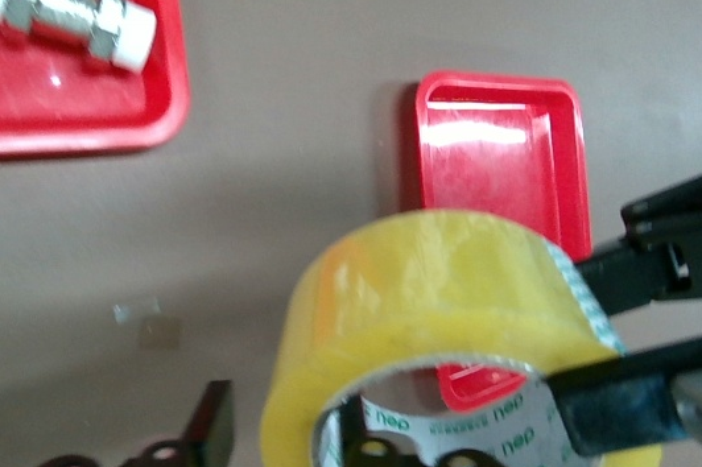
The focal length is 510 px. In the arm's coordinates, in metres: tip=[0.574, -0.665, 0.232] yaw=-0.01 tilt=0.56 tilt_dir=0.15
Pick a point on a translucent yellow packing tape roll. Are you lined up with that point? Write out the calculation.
Translucent yellow packing tape roll: at (424, 289)
Spot straight below the gripper: (286, 408)
Error right in the picture ≈ 0.019 m
Error up in the picture ≈ 0.041 m
Picture right, in the arm's axes = (cos(yaw), sin(yaw)) = (cos(-0.01), sin(-0.01)) = (1.000, -0.010)
Picture up, in the arm's axes = (-sin(yaw), cos(yaw)) = (0.010, 1.000)
Move = error right * picture right + error up * picture up = 0.019 * (1.000, -0.010) + 0.041 * (0.010, 1.000) = (0.019, 0.041) m
Target = tip + move = (0.574, -0.665) + (0.019, 0.041) = (0.593, -0.624) m
Length of the move = sqrt(0.019^2 + 0.041^2) = 0.045 m
Lined up (within 0.02 m)? 0.045 >= 0.02, so no
